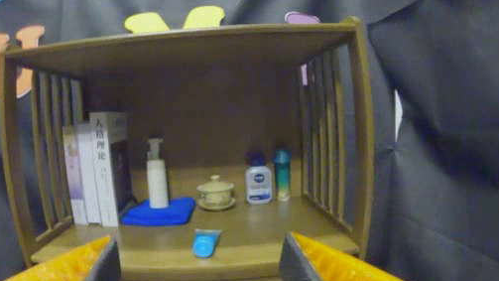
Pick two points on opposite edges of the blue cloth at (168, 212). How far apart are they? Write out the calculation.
Physical span ≈ 15.4 cm
Opposite edges: (122, 216), (194, 210)
Span in pixels = √((194 − 122)² + (216 − 210)²) = 72 px
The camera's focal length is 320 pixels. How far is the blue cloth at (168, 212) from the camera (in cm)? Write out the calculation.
Depth = focal length × physical span / span in pixels = 320 × 15.4 / 72 = 68.4 cm
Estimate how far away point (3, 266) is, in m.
1.01
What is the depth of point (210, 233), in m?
0.52
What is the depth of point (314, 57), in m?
0.63
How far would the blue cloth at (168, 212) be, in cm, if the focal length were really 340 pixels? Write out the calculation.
Depth = focal length × physical span / span in pixels = 340 × 15.4 / 72 = 72.7 cm
